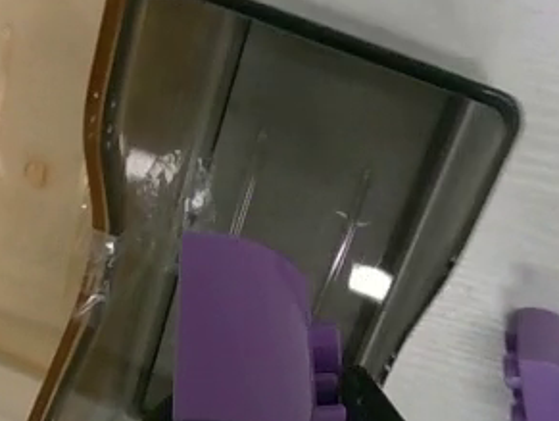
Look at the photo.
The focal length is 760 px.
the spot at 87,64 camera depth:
0.226 m.
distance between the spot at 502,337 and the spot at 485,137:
0.061 m.
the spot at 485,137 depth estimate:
0.207 m.
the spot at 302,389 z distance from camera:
0.121 m.
